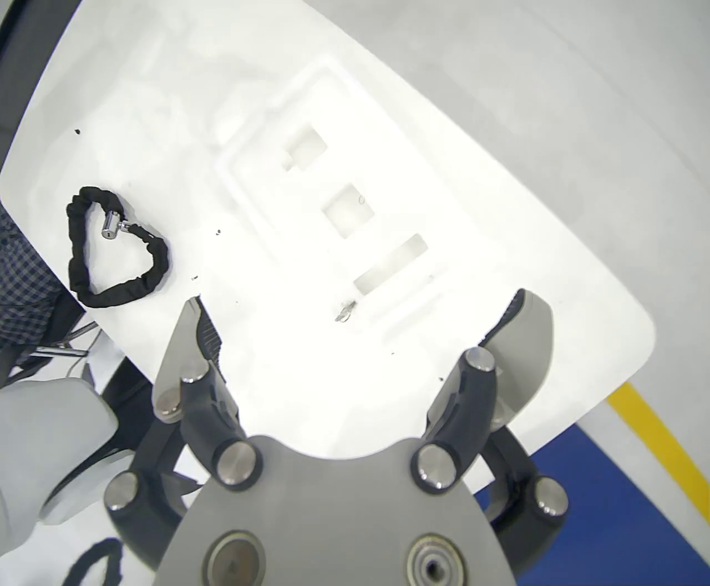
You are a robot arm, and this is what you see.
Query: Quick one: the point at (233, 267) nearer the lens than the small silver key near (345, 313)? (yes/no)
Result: no
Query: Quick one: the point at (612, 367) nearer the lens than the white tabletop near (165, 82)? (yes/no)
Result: yes
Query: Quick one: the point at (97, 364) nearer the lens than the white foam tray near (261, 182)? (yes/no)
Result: no
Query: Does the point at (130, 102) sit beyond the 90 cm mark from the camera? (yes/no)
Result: no
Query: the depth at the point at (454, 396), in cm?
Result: 7.3
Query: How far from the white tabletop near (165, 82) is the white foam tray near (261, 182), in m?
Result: 0.232
